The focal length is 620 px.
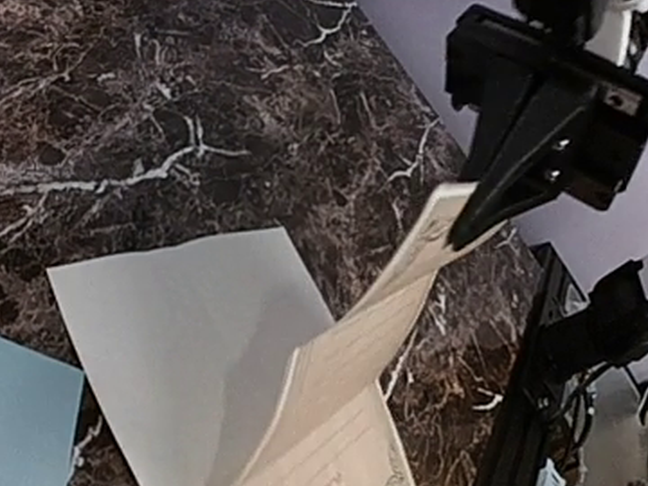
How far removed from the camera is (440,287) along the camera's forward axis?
552mm

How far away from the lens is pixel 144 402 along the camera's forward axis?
295mm

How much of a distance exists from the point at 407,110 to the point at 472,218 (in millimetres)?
461

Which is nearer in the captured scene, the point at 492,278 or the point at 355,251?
the point at 355,251

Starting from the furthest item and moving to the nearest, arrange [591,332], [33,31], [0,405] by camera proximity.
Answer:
[591,332], [33,31], [0,405]

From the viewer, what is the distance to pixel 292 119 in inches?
19.84

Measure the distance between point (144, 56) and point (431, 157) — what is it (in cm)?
35.3

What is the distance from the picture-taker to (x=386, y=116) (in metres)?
0.630

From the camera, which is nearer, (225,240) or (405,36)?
(225,240)

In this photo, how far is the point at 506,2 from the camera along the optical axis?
27.69 inches

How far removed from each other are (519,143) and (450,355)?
1.035 feet

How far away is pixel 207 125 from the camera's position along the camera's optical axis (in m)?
0.425

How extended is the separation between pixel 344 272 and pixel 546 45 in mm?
255

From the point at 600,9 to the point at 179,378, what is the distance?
0.864ft

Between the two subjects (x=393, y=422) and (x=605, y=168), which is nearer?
(x=605, y=168)

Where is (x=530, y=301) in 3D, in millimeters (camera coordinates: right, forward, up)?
(236, 682, -69)

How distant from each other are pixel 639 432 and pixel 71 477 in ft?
2.570

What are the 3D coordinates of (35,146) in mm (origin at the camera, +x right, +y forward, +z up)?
(-159, 313, 51)

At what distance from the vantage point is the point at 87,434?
268 mm

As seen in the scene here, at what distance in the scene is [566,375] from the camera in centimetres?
60.9

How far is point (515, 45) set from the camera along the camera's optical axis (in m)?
0.246

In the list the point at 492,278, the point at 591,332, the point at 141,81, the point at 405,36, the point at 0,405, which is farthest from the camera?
the point at 405,36

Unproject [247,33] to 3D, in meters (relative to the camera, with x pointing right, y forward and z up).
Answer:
(-0.067, 0.513, 0.181)
